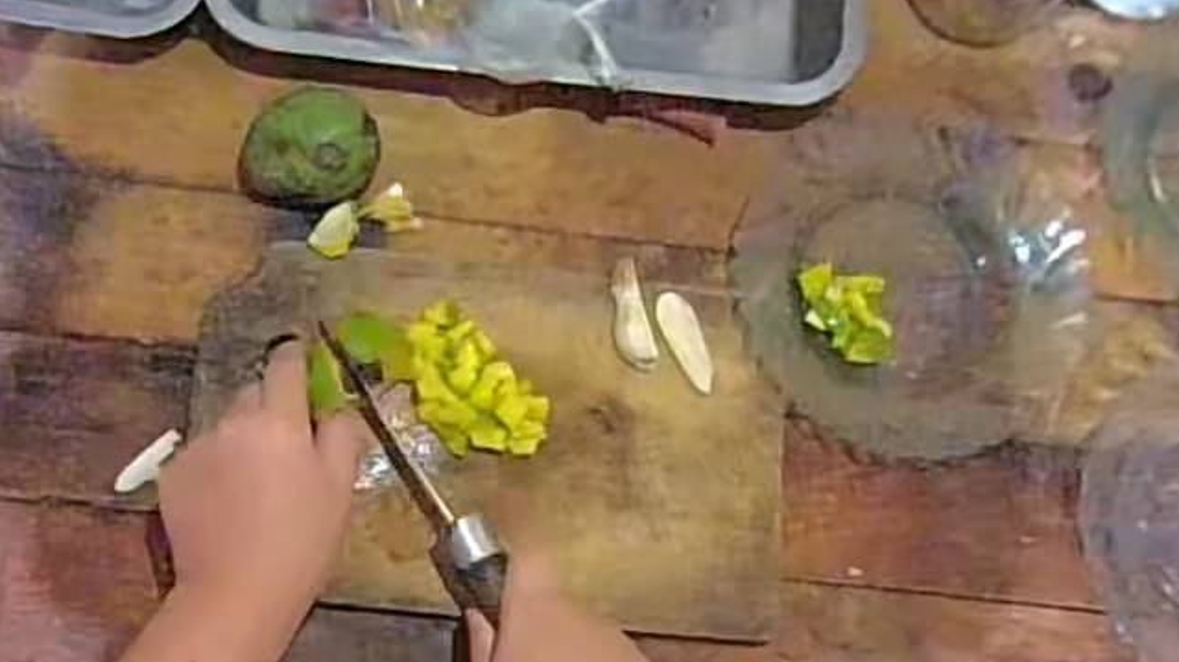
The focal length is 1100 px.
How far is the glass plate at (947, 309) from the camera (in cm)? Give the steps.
Edge pixels: (732, 288), (1091, 288)
Real size ≈ 19.0 cm
Size in the image = 1091 − 732 = 359 px
Distance from the camera = focal length × real size / size in the image = 1100 × 19.0 / 359 = 58.2 cm
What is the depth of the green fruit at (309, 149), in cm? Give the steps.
Edge pixels: (238, 153), (381, 152)
Real size ≈ 7.3 cm
Size in the image = √((381 − 238)² + (153 − 152)²) = 143 px
Distance from the camera = focal length × real size / size in the image = 1100 × 7.3 / 143 = 56.2 cm
